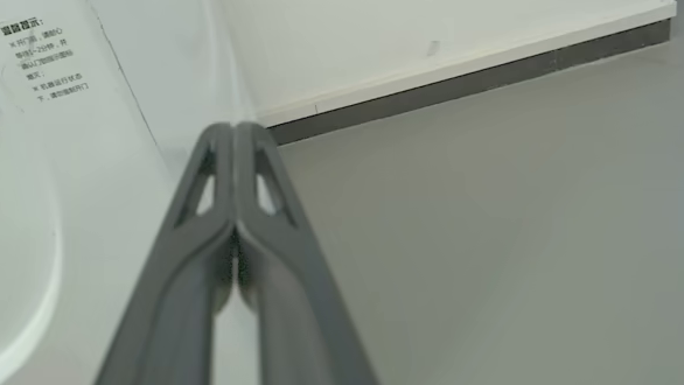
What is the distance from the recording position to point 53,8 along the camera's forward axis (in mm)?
258

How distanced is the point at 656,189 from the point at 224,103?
55.8 cm

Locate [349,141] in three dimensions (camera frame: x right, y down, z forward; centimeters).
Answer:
(1.2, -9.0, 103.1)

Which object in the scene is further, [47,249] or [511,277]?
[511,277]

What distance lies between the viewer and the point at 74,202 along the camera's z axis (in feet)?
1.093

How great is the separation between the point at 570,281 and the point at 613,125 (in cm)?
30.3

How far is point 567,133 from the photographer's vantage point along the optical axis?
92.1 cm

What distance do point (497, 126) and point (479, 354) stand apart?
0.413 m

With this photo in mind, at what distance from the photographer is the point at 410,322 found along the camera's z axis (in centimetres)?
72.5

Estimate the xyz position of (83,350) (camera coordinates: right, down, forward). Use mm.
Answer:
(-190, 118, 416)

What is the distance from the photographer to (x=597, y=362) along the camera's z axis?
65.0cm

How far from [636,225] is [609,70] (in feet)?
1.161

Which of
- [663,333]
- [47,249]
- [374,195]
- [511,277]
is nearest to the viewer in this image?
[47,249]

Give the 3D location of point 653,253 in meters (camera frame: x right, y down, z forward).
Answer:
(0.344, 0.065, 0.734)

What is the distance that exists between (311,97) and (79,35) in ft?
2.524

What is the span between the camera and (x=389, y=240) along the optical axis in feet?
2.727

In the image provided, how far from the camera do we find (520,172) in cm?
88.0

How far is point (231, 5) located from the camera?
35.69 inches

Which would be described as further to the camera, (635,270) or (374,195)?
(374,195)

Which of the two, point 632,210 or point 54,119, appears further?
point 632,210

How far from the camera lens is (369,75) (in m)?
1.017

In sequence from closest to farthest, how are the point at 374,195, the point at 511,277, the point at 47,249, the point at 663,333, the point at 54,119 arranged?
the point at 54,119 → the point at 47,249 → the point at 663,333 → the point at 511,277 → the point at 374,195

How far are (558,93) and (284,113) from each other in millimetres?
450
